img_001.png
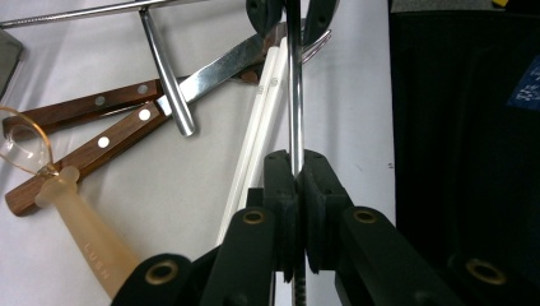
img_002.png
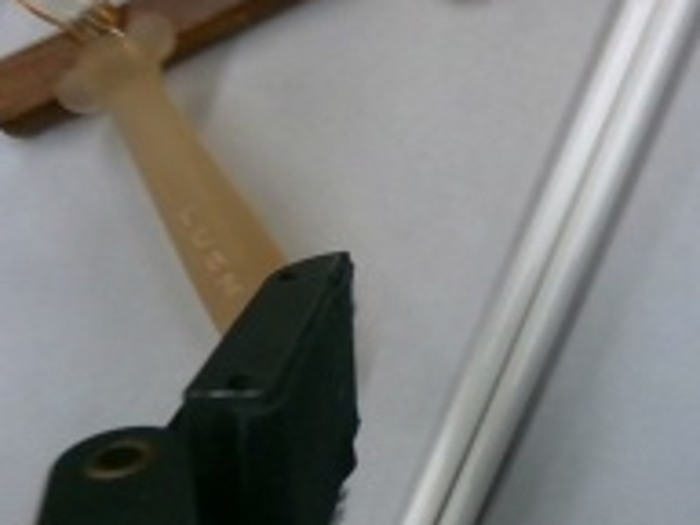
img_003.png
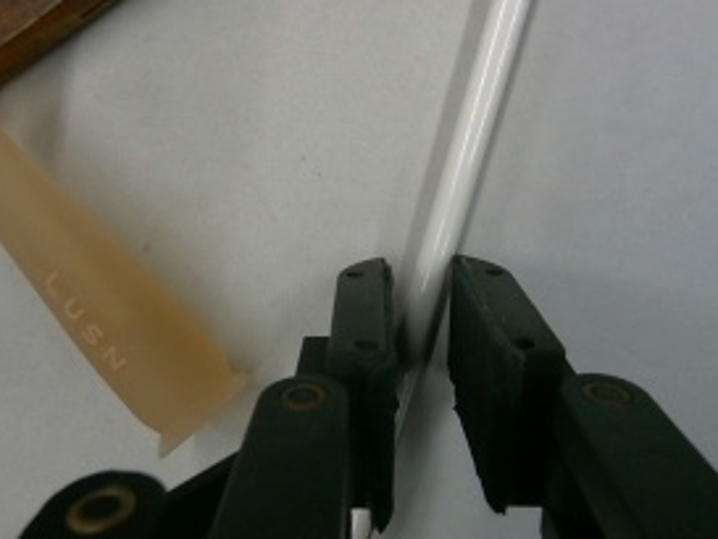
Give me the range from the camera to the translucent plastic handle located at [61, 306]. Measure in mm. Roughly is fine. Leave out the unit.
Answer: 97
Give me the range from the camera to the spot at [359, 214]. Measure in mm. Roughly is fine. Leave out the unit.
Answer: 111
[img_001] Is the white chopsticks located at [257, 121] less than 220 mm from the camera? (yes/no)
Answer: Yes.
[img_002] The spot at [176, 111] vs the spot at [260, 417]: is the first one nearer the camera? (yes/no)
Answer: No.
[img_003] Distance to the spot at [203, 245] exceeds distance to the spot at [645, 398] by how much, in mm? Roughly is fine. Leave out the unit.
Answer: 47
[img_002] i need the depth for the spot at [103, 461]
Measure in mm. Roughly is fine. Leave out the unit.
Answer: 71
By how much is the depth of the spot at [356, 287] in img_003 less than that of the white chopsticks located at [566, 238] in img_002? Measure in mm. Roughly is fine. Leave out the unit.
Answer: 66
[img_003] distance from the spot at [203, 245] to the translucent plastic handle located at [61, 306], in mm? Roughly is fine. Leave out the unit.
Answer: 27
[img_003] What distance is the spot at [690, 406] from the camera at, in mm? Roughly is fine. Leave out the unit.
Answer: 107
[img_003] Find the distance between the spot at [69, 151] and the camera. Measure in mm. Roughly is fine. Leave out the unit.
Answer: 114
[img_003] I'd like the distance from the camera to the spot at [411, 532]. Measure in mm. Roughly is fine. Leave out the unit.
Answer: 112
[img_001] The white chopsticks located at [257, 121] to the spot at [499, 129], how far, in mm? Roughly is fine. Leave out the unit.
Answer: 166
